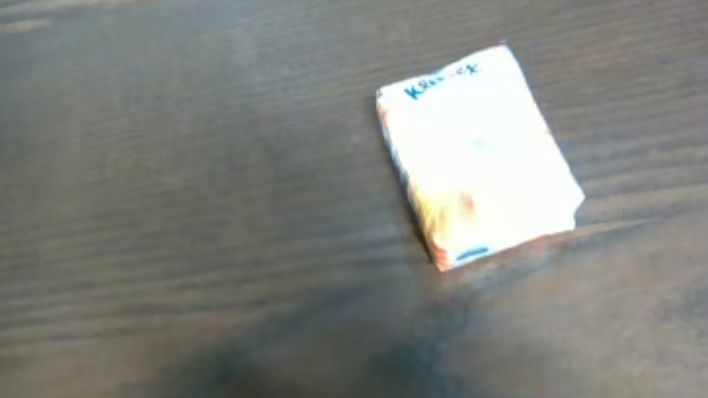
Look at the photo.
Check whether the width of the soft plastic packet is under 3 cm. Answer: no
